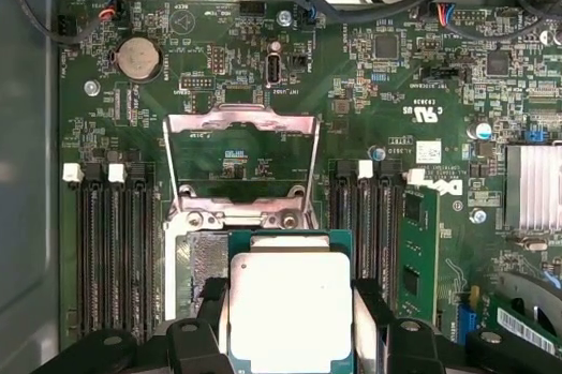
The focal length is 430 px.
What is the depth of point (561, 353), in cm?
15.2
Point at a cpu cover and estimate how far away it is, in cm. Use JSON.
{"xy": [237, 116], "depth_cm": 16.6}
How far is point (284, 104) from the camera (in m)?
0.213
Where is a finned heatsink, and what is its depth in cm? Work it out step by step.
Pixel: (558, 187)
Edges: (555, 145), (555, 229)
Size in pixels = 229 - 145 = 84 px
True size: about 4.2 cm
Depth = focal length * true size / size in pixels = 430 * 4.2 / 84 = 21.5 cm
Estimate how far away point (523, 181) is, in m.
0.208
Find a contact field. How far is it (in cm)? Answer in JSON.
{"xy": [205, 259], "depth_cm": 20.8}
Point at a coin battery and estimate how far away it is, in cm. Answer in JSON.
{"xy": [136, 57], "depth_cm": 20.4}
